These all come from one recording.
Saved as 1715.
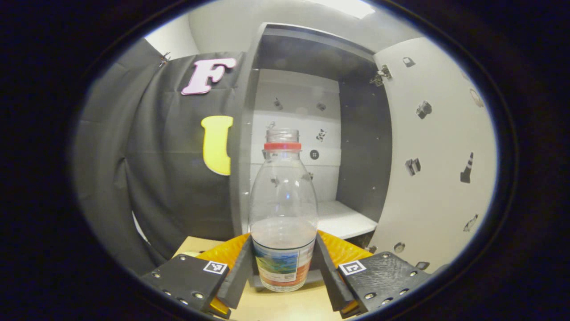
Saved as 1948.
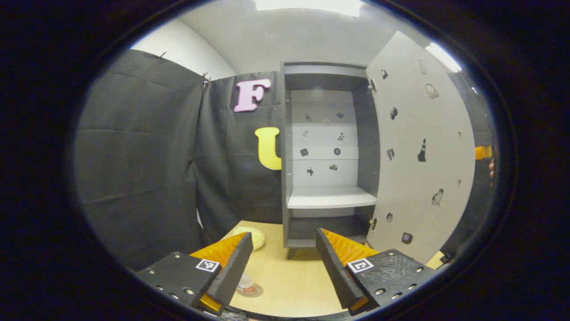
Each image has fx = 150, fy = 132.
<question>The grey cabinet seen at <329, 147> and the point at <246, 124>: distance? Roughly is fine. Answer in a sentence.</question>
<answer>Between the grey cabinet seen at <329, 147> and the point at <246, 124>, the distance is 62 centimetres.</answer>
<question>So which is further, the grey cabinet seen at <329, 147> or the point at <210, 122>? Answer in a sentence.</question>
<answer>Of the grey cabinet seen at <329, 147> and the point at <210, 122>, the camera is farther from the point at <210, 122>.</answer>
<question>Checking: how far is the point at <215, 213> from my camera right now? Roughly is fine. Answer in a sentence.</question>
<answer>The point at <215, 213> sits 95 centimetres from the camera.</answer>
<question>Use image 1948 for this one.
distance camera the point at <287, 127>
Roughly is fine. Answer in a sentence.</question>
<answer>By my estimate, the point at <287, 127> is 51 centimetres from the camera.</answer>
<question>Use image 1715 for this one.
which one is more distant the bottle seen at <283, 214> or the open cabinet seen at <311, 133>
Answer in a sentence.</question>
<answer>Of the bottle seen at <283, 214> and the open cabinet seen at <311, 133>, the one sitting further away is the open cabinet.</answer>
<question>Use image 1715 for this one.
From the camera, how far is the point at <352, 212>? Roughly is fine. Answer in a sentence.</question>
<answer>Relative to the camera, the point at <352, 212> sits at a depth of 44 centimetres.</answer>
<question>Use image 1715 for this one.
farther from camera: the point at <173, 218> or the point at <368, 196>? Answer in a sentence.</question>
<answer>Between the point at <368, 196> and the point at <173, 218>, the one that lies farther from the camera is the point at <173, 218>.</answer>
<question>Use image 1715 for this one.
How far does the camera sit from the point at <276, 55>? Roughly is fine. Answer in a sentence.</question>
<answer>Relative to the camera, the point at <276, 55> sits at a depth of 38 centimetres.</answer>
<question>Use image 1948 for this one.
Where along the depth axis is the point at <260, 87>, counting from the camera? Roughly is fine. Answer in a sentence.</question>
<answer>The estimated depth of the point at <260, 87> from the camera is 102 centimetres.</answer>
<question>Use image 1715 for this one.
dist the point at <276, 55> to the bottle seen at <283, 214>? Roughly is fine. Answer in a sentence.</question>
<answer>distance from the point at <276, 55> to the bottle seen at <283, 214> is roughly 56 centimetres</answer>
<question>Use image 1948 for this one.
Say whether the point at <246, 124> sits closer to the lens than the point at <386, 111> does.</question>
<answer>No</answer>
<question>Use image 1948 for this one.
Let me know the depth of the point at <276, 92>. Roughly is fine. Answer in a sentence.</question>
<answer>By my estimate, the point at <276, 92> is 101 centimetres from the camera.</answer>
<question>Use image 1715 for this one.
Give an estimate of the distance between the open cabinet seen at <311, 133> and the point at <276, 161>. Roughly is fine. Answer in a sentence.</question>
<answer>The Euclidean distance from the open cabinet seen at <311, 133> to the point at <276, 161> measures 48 centimetres.</answer>
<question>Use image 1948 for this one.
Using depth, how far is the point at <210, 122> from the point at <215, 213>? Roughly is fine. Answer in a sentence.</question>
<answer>The real-world distance between the point at <210, 122> and the point at <215, 213> is approximately 81 centimetres.</answer>
